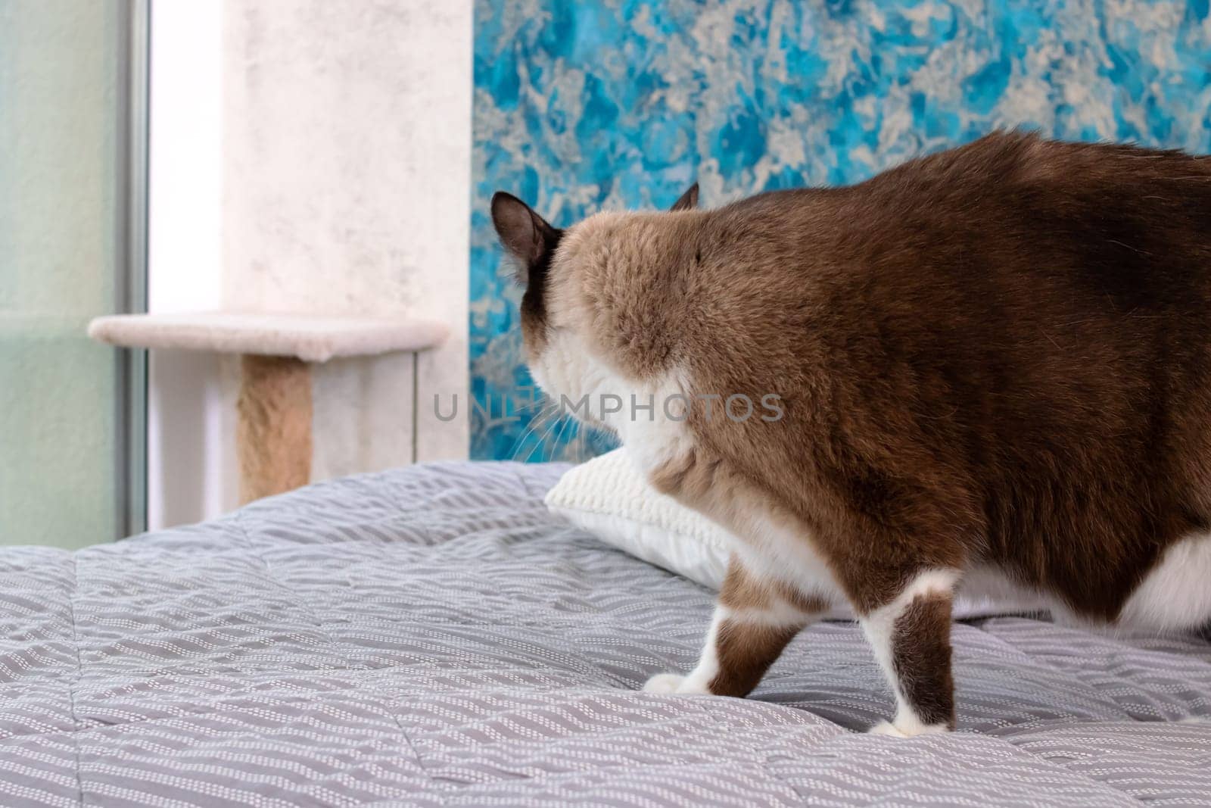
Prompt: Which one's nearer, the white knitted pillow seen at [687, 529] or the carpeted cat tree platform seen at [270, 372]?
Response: The white knitted pillow is the nearer one.

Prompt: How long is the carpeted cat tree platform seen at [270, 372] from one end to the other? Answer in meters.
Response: Roughly 0.42 m.

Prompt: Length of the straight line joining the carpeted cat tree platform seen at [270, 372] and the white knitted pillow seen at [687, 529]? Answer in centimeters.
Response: Somewhere around 91 cm.

